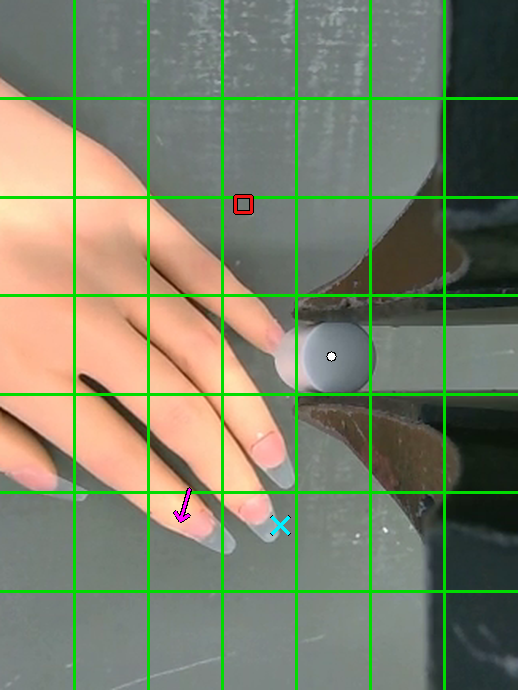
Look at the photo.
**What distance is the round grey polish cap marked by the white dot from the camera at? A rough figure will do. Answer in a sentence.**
The depth is 127 millimeters.

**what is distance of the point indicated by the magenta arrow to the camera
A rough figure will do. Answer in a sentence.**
Its depth is about 190 millimeters.

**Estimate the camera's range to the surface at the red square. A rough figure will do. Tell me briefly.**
Estimated at 184 millimeters.

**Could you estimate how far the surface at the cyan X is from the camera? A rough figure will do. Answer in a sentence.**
It's about 210 millimeters away.

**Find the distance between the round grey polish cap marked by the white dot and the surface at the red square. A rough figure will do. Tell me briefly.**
Somewhere around 75 millimeters.

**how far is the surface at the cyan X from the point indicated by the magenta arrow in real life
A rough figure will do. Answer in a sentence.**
The distance is about 37 millimeters.

